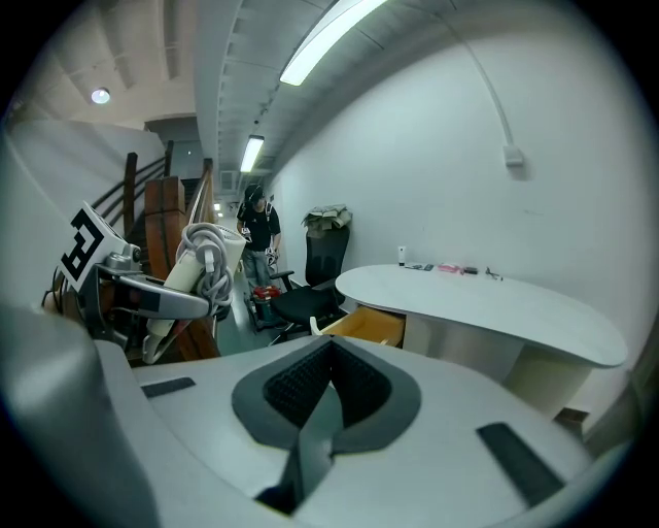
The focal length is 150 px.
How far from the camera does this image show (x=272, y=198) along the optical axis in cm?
306.7

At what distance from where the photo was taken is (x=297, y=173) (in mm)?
1997

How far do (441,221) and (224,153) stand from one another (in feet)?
10.637

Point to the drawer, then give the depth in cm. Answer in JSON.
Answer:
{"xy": [369, 325], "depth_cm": 69.5}

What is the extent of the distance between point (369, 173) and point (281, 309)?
1219 mm

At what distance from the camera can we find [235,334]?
1.435 meters

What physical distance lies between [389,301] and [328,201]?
1.308 m

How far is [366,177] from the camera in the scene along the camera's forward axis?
110.6 centimetres

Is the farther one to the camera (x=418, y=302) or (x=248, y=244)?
(x=248, y=244)

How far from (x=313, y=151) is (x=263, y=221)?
0.998 m

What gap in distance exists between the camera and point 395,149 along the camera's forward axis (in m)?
0.853

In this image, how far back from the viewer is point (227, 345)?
125.1cm

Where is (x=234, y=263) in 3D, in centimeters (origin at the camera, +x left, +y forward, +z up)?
(13.8, 20.0, -0.2)

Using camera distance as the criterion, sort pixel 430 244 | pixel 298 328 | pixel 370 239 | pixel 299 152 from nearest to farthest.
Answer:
pixel 430 244 < pixel 370 239 < pixel 298 328 < pixel 299 152

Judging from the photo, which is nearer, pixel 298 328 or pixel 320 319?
pixel 320 319

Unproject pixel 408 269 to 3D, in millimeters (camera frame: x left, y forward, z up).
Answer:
(-412, 793, -42)

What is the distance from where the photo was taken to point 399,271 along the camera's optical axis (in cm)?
77.5

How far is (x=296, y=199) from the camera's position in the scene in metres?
2.161
